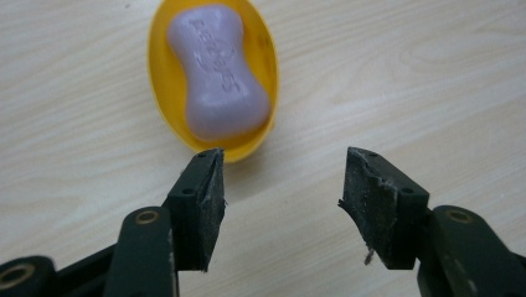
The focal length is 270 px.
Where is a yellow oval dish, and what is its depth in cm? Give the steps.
Position in the image: (165, 68)
Edges: (150, 81), (278, 81)
Span in pixels = 278 − 150 = 128 px
Actual span ≈ 7.4 cm
Distance from the camera = focal length × actual span / span in pixels = 270 × 7.4 / 128 = 15.6 cm
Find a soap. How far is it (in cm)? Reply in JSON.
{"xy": [227, 111], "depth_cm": 14.6}
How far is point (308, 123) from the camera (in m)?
0.209
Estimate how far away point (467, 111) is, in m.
0.222
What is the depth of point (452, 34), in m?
0.247
